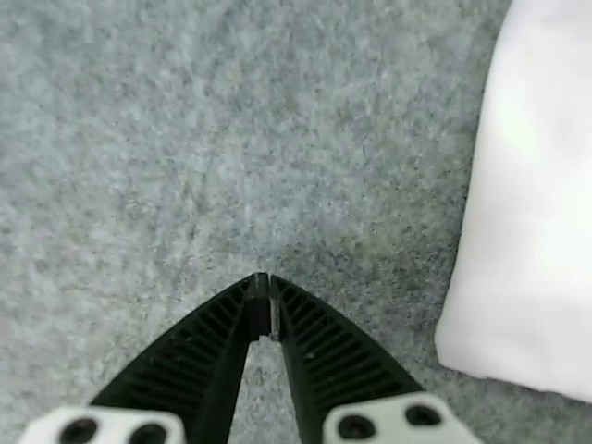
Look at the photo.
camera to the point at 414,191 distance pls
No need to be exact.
Depth: 13 centimeters.

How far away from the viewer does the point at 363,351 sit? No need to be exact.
9 centimeters, roughly.

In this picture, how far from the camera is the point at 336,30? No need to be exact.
It's about 12 centimeters away.

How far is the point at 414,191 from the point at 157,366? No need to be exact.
It comes to 9 centimeters.

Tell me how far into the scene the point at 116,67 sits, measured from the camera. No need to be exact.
Maybe 13 centimeters.

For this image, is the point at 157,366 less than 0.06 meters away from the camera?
No

